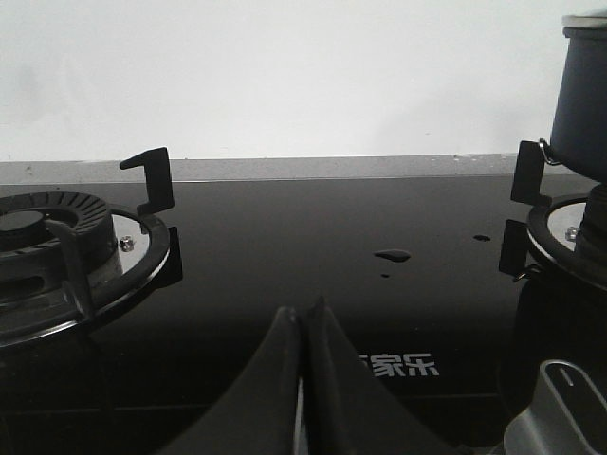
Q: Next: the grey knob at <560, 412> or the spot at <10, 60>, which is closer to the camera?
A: the grey knob at <560, 412>
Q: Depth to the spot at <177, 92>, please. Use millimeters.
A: about 522 mm
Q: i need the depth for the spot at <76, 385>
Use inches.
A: about 8.5 in
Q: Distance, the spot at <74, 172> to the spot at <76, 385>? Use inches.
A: about 13.8 in
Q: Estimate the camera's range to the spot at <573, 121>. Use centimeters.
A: about 29.5 cm
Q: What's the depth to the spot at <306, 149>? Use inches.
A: about 21.9 in
